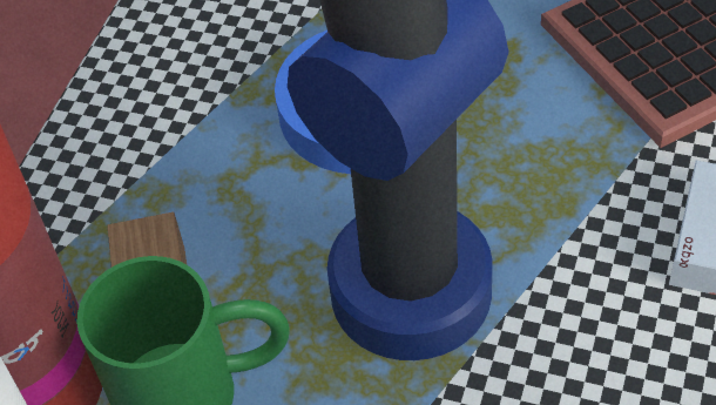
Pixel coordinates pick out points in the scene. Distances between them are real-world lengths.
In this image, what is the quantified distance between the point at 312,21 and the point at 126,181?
0.179 metres

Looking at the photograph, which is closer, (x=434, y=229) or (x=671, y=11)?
(x=434, y=229)

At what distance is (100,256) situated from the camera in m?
0.778

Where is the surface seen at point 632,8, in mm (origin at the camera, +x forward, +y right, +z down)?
(855, 181, -128)

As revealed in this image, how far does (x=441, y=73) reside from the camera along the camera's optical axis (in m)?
0.569

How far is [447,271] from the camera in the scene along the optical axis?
0.697 m

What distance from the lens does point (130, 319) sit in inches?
27.53

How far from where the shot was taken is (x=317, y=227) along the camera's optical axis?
0.781 metres

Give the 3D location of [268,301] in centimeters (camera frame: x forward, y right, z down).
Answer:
(75.0, -5.3, 5.8)

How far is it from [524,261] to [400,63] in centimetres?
23.2

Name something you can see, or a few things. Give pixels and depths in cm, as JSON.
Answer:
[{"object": "mug", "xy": [155, 326], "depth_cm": 71.4}]

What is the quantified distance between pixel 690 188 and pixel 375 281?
0.646ft

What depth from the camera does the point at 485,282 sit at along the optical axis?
708 mm

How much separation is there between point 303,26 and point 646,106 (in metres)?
0.242

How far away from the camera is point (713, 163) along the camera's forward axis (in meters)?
0.759

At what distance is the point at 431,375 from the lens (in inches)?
28.03
